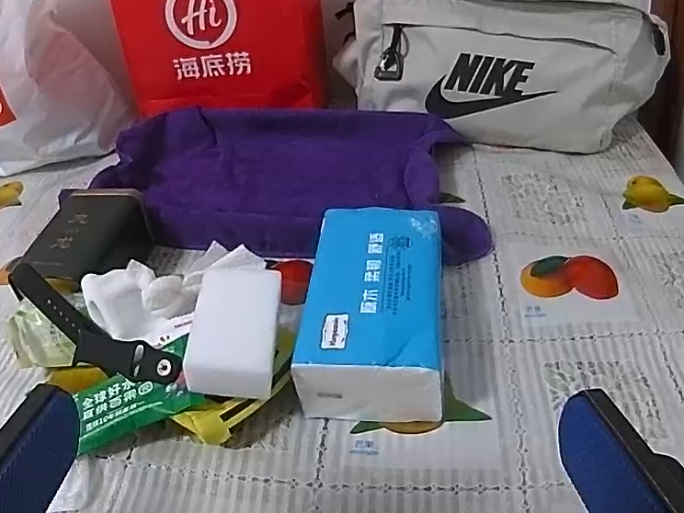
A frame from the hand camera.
Of the blue tissue pack and the white sponge block at pixel (233,331), the narrower object in reality is the white sponge block.
Which way the white sponge block at pixel (233,331) moves to reach the blue tissue pack, left or right in the image: right.
Since the purple towel at pixel (233,177) won't move, the blue tissue pack must go to the left in the image to meet it.
The vertical direction in the picture that takes the purple towel at pixel (233,177) to the blue tissue pack is down.
In distance from the camera, the blue tissue pack compared with the purple towel at pixel (233,177) is closer.
The white sponge block at pixel (233,331) is the target; the vertical direction the purple towel at pixel (233,177) needs to travel in the image is down.
